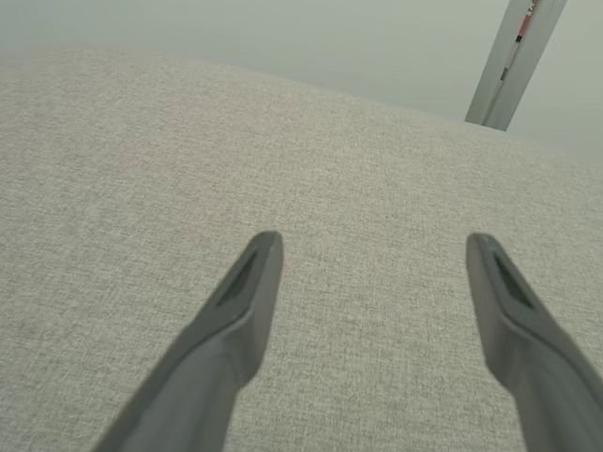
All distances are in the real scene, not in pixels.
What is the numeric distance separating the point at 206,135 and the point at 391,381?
0.214 metres

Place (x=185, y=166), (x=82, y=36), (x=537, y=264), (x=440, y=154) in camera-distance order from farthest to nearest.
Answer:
(x=82, y=36) > (x=440, y=154) > (x=185, y=166) > (x=537, y=264)

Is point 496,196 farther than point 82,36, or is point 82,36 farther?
point 82,36

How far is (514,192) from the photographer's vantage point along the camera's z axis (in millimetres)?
326

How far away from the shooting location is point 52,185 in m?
0.267

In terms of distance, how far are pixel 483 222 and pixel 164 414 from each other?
0.868 feet

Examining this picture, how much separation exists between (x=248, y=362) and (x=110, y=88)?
0.346 meters

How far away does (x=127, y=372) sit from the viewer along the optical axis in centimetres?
18.9

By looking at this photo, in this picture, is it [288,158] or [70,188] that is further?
[288,158]

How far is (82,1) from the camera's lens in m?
0.702

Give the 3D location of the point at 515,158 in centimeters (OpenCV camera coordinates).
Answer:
(19.0, -6.0, 38.2)

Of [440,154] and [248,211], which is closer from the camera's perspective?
[248,211]

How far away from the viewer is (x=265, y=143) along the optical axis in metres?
0.331

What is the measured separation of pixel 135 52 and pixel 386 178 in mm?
293

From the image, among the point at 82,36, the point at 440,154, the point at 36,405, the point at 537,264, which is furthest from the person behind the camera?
the point at 82,36

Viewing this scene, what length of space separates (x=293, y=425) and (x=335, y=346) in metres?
0.040

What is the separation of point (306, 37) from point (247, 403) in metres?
0.620

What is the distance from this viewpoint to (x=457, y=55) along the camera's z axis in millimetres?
676

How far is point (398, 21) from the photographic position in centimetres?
65.8

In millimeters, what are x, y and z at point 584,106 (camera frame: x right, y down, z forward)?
(465, -198, 689)

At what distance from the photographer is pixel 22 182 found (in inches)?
10.51

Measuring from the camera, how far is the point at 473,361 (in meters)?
0.208

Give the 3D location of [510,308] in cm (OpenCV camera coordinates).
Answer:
(3.7, 1.5, 7.7)
